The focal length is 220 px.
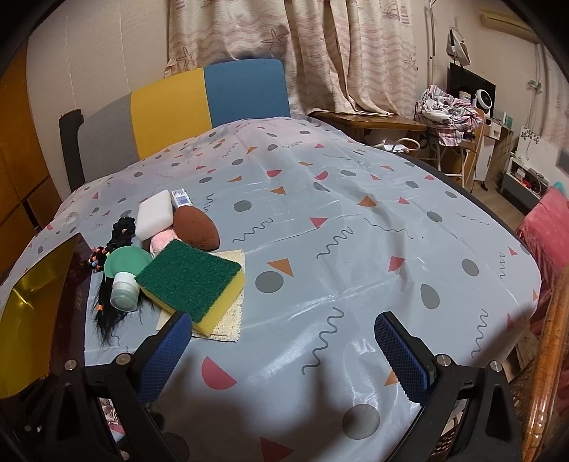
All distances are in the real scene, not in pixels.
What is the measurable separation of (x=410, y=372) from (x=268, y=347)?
0.132m

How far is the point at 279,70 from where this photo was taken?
2.588 feet

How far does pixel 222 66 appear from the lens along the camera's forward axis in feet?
2.356

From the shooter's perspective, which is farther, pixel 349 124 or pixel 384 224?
pixel 349 124

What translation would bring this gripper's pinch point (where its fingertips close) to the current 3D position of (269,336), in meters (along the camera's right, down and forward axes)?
(-0.013, 0.043, 0.055)

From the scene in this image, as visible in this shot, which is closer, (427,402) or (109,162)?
(427,402)

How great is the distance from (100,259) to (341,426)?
358 millimetres

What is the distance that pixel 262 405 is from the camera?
0.137m

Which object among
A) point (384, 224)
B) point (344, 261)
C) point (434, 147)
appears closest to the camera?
point (344, 261)

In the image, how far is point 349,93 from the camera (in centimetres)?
90.5

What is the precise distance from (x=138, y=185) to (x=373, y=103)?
1.240 meters

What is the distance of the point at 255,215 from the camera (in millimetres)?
334

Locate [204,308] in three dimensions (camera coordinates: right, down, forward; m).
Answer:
(-0.063, 0.048, 0.163)

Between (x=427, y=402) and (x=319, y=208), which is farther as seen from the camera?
(x=319, y=208)

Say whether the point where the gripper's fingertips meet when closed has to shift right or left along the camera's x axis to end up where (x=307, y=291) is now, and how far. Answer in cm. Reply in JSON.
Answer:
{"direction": "right", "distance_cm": 2.4}

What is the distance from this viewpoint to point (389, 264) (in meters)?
0.234

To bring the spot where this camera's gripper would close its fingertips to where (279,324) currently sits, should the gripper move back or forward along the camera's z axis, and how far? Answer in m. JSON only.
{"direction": "forward", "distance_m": 0.064}

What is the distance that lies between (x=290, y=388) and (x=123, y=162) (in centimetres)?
113.0

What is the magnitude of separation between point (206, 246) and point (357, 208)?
229mm

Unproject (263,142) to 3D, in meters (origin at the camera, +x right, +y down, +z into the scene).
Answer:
(-0.049, -0.266, 0.506)

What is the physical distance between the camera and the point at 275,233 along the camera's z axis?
0.297m

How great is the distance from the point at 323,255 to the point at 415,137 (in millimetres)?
1119

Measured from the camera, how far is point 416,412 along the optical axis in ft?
0.376

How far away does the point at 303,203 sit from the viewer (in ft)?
1.121

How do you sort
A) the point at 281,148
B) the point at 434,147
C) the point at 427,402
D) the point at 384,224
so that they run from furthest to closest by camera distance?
the point at 434,147 → the point at 281,148 → the point at 384,224 → the point at 427,402

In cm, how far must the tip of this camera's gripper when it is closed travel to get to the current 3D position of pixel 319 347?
7.2

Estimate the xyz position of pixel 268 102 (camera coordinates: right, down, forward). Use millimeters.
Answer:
(-66, -675, 846)
